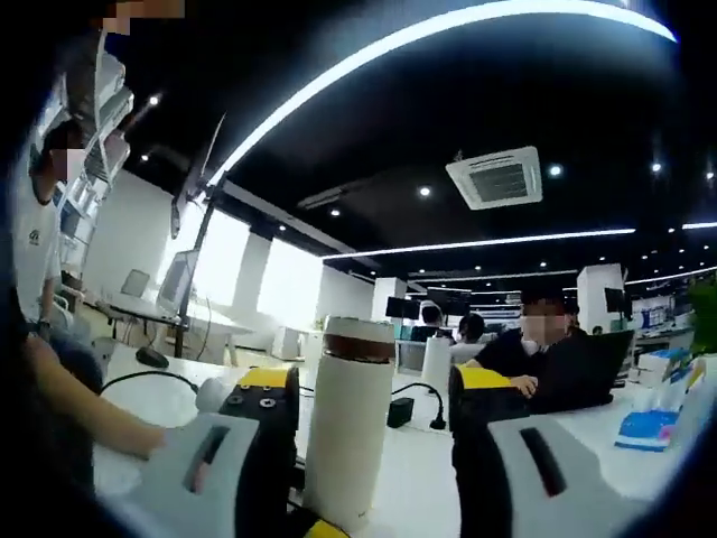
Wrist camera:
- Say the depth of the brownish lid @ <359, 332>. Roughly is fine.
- 16cm
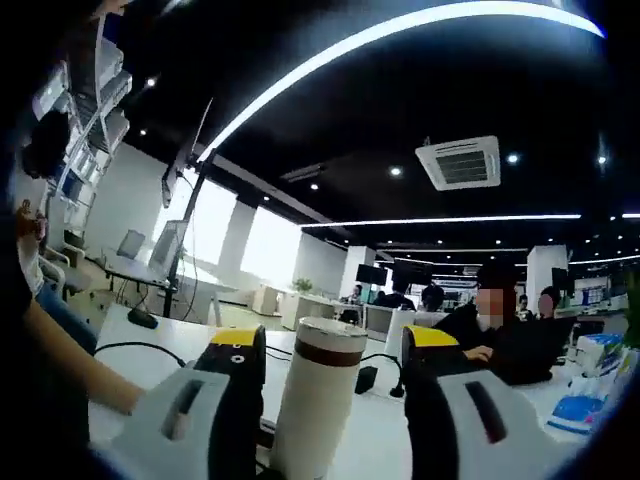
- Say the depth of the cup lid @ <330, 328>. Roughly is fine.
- 15cm
